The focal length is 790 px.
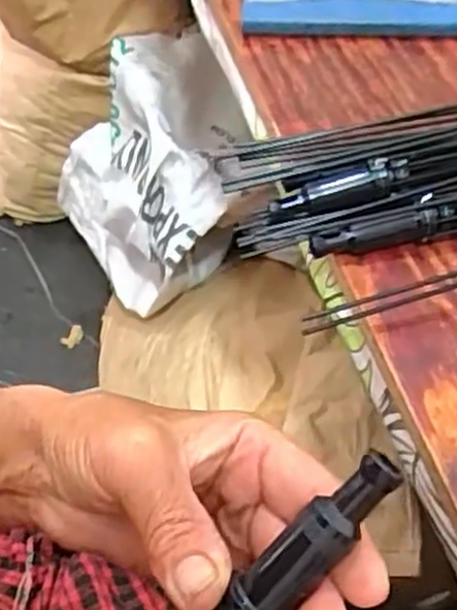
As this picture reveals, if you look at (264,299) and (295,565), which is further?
(264,299)

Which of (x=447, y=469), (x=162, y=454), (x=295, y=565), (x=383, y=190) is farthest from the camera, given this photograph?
(x=383, y=190)

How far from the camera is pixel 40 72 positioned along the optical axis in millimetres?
1335

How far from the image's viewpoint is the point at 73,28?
115.8 cm

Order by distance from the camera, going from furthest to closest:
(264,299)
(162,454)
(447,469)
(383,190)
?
(264,299), (383,190), (447,469), (162,454)

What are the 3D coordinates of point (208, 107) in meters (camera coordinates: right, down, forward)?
(-0.025, -0.242, 0.987)

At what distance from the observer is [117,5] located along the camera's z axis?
1.129 m

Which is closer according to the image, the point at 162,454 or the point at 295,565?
the point at 295,565

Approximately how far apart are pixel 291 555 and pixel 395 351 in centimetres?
19.4

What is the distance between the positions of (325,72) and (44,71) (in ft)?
2.917

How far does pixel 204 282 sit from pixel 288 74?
0.499 meters

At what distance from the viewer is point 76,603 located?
1.437 feet

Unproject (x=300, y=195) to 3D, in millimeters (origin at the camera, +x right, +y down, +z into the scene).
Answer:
(40, -60, 445)

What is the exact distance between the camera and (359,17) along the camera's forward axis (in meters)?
0.563

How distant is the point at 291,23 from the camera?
0.571m

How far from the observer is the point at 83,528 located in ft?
0.951

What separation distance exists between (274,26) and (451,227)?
0.222 m

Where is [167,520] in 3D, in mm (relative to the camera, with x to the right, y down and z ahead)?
(-19, 68, 244)

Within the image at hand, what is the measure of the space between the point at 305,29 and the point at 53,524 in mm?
410

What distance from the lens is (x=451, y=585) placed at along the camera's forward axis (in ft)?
3.020

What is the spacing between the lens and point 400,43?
568 mm

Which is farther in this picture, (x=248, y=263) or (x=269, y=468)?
(x=248, y=263)

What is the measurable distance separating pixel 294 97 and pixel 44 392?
29.9 centimetres
